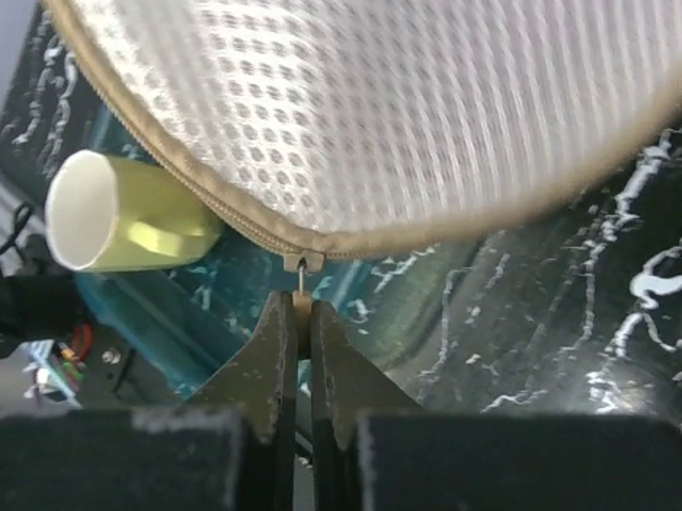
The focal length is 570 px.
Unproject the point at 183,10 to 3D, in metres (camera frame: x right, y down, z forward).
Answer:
(-0.035, -0.055, 0.123)

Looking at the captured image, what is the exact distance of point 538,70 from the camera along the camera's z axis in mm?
121

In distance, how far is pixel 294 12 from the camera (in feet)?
0.393

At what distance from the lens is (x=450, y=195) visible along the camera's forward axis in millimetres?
128

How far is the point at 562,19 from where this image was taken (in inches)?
4.64

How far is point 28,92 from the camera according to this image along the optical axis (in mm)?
613

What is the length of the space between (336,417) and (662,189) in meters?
0.302

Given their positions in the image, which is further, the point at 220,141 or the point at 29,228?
the point at 29,228

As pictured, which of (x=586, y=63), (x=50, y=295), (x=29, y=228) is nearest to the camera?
(x=586, y=63)

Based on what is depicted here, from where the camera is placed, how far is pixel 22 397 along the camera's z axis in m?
0.598

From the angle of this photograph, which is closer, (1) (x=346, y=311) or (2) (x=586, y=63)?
(2) (x=586, y=63)

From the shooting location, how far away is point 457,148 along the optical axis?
126 millimetres

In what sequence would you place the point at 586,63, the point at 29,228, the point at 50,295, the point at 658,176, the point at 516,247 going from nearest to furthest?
the point at 586,63 < the point at 658,176 < the point at 516,247 < the point at 50,295 < the point at 29,228

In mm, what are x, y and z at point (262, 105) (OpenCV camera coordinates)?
(-18, -34, 126)

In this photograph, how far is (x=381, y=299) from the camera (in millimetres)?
394

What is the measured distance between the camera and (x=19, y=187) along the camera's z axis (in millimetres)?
620

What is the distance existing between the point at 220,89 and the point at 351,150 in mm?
33

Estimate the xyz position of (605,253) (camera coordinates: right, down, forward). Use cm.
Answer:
(14.8, -0.1, 32.6)

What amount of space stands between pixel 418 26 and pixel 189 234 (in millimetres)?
313

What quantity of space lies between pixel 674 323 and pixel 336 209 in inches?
10.13

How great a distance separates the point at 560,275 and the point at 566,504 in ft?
1.071

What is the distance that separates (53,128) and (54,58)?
0.252 ft

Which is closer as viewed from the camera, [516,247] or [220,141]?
[220,141]
